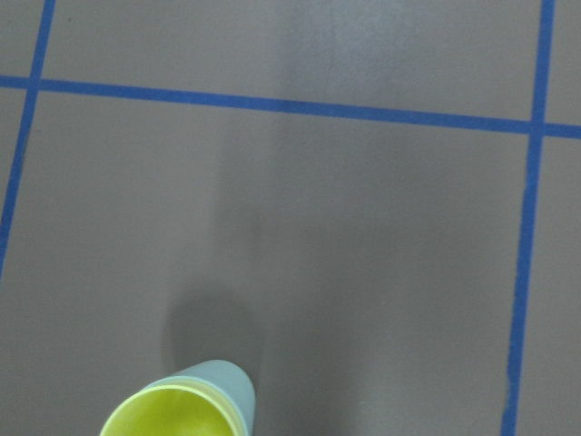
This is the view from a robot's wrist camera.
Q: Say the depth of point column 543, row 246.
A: 30.7 cm
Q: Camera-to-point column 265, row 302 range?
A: 31.7 cm
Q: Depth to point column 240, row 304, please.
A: 31.9 cm
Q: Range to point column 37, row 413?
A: 32.2 cm
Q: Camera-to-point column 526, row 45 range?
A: 32.1 cm
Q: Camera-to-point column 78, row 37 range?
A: 34.9 cm
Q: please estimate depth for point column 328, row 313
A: 31.3 cm
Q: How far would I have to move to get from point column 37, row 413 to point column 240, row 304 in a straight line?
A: 17.9 cm
